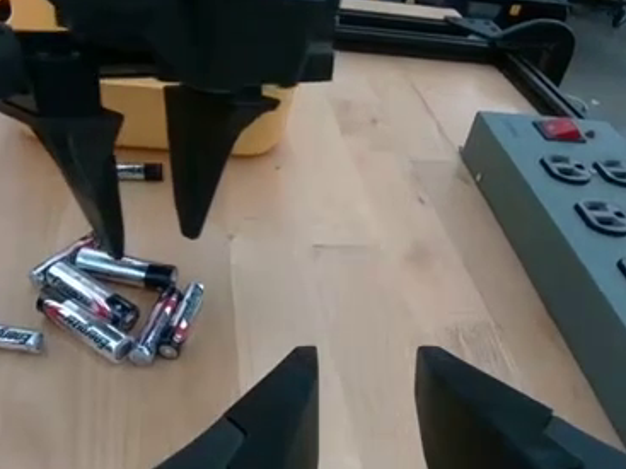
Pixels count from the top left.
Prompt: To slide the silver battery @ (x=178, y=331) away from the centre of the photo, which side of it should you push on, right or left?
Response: right

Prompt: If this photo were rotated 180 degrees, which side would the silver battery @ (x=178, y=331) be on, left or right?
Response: right

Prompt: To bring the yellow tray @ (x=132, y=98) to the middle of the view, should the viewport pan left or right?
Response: left

